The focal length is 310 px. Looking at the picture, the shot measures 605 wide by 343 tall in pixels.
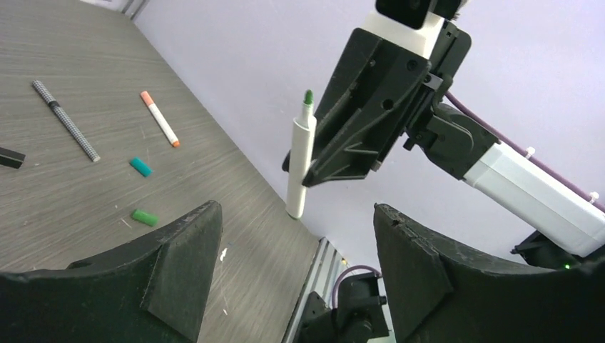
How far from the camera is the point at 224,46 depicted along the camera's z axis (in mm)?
704

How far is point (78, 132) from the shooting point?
1.297ft

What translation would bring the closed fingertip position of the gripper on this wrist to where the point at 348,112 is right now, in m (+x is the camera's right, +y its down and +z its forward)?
(0.038, -0.064, 0.085)

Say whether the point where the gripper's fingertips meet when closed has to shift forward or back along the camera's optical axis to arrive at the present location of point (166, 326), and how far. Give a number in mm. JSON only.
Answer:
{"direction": "back", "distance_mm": 61}

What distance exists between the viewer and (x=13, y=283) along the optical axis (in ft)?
0.14

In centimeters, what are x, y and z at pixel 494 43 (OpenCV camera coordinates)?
(36.8, -25.0, 58.5)

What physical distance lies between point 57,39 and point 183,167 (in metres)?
0.28

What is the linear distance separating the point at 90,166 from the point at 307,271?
1.386 feet

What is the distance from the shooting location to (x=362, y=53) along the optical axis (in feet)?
0.74

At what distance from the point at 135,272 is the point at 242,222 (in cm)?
49.8

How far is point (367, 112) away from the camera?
0.21 m

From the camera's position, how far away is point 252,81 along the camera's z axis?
27.91 inches

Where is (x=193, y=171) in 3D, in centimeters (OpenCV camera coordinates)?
(-19.1, -0.3, 54.1)

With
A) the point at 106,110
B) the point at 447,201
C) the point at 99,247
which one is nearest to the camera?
the point at 99,247

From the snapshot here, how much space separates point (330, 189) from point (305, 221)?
0.344 feet

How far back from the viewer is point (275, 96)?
2.316 feet

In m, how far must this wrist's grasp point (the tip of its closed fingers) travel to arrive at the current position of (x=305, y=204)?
0.61

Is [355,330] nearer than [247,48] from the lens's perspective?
Yes

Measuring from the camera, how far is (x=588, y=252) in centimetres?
33.9

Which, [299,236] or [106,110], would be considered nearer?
[106,110]

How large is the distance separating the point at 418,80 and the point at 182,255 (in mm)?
190

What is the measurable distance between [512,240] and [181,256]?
2.512 ft

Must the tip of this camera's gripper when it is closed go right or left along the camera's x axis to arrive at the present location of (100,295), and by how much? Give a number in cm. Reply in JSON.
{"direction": "left", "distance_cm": 3.7}

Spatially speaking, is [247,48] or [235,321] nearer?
[235,321]

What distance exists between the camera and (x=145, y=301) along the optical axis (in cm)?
7.7

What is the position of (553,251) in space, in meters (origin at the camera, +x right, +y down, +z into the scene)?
(0.314, 0.098, 0.380)

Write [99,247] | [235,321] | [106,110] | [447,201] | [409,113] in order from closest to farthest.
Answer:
[409,113] → [99,247] → [235,321] → [106,110] → [447,201]
